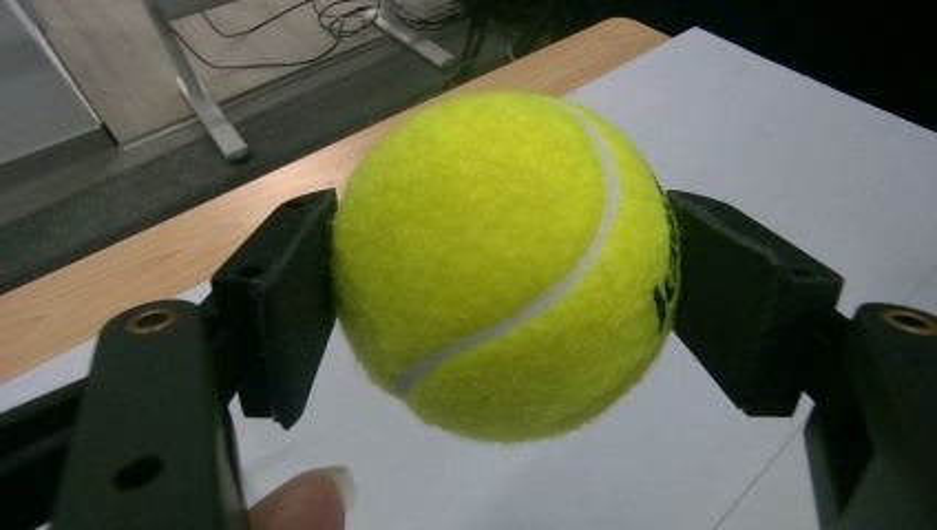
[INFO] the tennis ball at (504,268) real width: 6.8 centimeters
